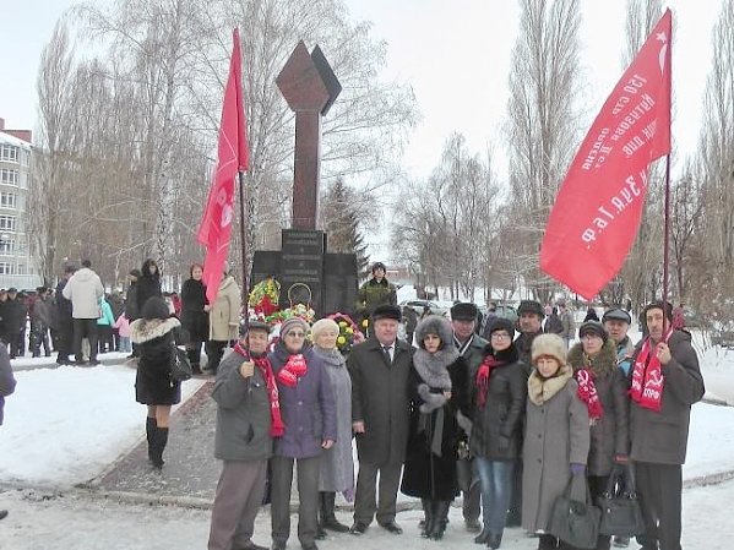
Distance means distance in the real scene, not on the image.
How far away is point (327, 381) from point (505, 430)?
1253mm

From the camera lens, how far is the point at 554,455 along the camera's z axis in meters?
4.55

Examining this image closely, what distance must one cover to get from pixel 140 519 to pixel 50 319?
12378mm

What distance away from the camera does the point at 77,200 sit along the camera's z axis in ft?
103

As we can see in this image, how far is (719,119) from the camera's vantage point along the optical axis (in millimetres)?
30736

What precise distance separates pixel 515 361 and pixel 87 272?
845 cm

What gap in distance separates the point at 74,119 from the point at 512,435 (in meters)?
33.9

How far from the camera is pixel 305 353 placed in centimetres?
484

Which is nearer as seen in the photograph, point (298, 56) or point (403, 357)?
point (403, 357)

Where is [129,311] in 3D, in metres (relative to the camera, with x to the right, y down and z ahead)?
(-3.67, 0.57, 10.86)

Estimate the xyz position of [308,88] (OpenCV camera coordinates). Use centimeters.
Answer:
(-100, -317, 1199)

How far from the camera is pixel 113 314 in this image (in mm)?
17943

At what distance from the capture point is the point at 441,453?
5.06 m

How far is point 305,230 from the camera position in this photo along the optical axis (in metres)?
11.0

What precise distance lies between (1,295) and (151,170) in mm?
6690

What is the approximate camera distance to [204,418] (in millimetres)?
8166

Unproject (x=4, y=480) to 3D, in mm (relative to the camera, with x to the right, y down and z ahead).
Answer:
(-3207, 1820, 6229)

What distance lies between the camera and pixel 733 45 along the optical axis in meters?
30.0

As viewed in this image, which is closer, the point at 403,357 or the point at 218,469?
the point at 403,357

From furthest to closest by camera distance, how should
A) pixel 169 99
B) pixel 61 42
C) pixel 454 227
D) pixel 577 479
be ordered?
pixel 454 227 → pixel 61 42 → pixel 169 99 → pixel 577 479

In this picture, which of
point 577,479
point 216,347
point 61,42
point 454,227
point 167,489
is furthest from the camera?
point 454,227

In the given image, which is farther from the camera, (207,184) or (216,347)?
(207,184)

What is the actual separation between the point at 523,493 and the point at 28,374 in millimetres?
7736
